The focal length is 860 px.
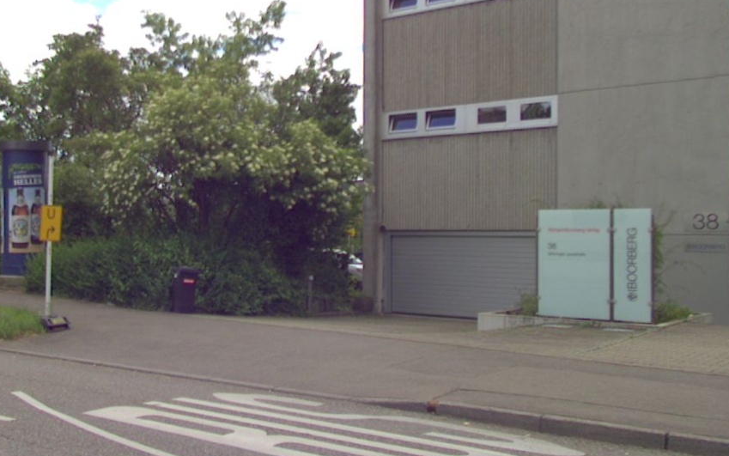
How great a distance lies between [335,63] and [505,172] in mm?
5704

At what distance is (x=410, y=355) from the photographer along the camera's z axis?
1152 centimetres

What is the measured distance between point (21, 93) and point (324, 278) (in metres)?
15.3

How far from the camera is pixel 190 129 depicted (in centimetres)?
1761

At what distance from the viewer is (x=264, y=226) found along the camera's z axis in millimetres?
20108

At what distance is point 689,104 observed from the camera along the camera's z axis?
1983cm

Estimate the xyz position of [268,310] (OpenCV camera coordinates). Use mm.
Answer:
(-2223, 1837, 19681)

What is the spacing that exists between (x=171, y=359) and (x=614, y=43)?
1329 cm

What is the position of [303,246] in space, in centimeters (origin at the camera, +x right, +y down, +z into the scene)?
(-154, 43, 2159)

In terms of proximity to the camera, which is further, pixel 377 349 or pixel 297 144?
pixel 297 144

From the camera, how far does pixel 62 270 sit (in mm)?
20249

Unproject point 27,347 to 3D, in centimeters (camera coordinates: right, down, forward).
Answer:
(-537, 188, 1301)

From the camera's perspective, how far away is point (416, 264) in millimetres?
23469

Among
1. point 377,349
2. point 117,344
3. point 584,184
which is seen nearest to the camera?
point 377,349

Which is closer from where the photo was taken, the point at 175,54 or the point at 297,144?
the point at 297,144

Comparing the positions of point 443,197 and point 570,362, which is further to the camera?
point 443,197

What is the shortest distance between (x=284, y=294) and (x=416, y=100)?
21.5 ft

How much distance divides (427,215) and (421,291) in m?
1.98

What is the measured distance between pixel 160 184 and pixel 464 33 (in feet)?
30.3

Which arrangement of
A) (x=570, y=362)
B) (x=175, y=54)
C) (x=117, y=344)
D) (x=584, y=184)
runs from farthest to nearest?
(x=175, y=54) → (x=584, y=184) → (x=117, y=344) → (x=570, y=362)

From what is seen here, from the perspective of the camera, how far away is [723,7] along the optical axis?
19532mm

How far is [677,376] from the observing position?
385 inches

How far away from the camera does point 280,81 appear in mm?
25366
